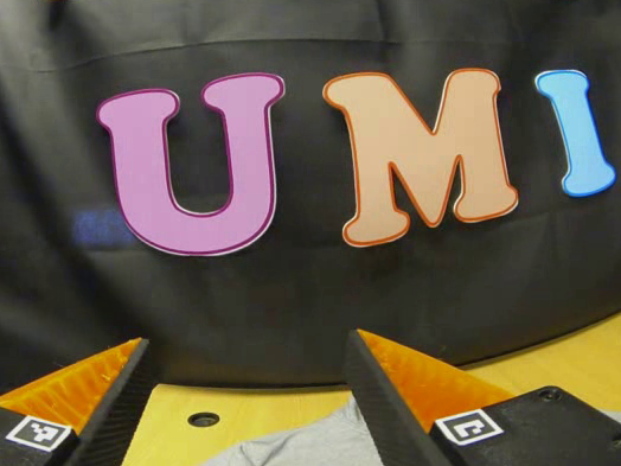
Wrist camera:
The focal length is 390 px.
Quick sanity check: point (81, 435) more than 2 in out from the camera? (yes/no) Yes
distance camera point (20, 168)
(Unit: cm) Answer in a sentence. The range from the camera to point (20, 168) is 51.6 cm.
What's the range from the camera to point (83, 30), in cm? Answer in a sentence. The camera sees point (83, 30) at a depth of 50.5 cm.
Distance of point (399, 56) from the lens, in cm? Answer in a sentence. The camera is separated from point (399, 56) by 58.2 cm.
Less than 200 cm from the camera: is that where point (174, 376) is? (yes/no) Yes
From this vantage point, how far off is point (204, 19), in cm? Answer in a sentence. The z-distance from the camera to point (204, 19) is 53.8 cm.
